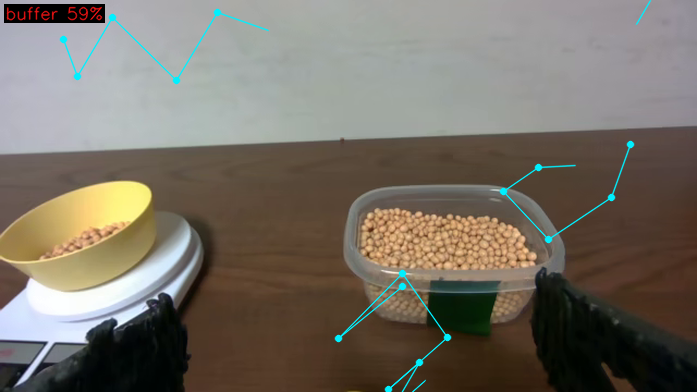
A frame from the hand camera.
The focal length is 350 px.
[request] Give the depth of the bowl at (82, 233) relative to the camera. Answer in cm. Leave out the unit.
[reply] 34.6
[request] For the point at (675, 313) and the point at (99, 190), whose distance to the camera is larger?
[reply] point at (99, 190)
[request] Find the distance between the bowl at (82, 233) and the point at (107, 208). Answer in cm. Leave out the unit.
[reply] 3.2
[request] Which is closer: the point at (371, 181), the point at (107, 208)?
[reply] point at (107, 208)
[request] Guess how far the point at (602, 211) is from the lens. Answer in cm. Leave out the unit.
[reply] 39.8
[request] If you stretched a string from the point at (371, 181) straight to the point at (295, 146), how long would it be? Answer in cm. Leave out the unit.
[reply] 18.3
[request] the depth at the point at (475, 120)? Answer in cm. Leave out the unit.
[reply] 58.5
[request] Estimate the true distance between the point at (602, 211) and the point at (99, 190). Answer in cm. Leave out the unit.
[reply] 54.4
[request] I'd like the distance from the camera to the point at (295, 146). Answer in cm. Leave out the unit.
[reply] 61.5
